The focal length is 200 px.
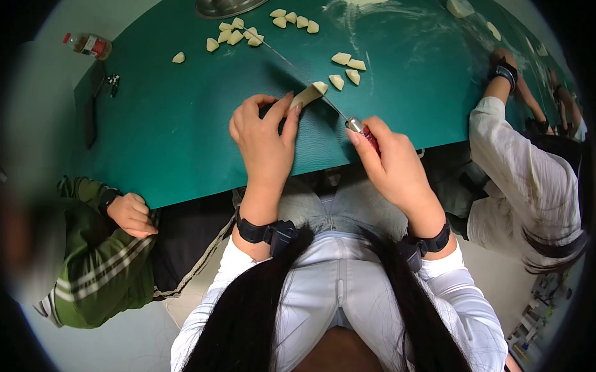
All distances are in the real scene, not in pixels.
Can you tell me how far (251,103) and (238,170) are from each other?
0.386 feet

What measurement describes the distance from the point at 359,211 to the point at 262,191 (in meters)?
0.262

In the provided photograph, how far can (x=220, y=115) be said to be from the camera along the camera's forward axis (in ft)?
0.983

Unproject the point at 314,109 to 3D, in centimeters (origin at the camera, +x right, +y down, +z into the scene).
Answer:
(2.7, -12.2, 29.5)

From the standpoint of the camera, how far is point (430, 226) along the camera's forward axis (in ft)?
0.669

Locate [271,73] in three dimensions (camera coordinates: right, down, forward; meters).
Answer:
(-0.042, -0.184, 0.282)

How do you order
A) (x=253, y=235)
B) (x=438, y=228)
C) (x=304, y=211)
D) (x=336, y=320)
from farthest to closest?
(x=304, y=211) → (x=253, y=235) → (x=438, y=228) → (x=336, y=320)

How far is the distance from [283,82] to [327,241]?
28.9 centimetres

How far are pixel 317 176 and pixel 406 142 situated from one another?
0.438 meters

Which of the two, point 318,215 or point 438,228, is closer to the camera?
point 438,228

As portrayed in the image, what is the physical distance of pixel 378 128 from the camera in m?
0.208

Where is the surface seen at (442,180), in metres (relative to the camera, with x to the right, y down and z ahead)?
(0.429, -0.015, 0.466)

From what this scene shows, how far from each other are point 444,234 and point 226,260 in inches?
14.23

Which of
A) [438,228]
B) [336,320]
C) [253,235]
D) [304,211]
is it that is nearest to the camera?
[336,320]

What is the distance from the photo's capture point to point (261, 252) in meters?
0.310

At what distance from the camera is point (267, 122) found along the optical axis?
24.4cm

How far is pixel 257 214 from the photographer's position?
0.917 feet

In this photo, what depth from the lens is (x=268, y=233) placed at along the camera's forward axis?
0.985ft

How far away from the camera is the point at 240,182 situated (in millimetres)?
320

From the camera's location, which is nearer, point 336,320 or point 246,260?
point 336,320

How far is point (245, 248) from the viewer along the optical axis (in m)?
0.304

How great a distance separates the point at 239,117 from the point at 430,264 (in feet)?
1.207

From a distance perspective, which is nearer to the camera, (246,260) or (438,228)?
(438,228)
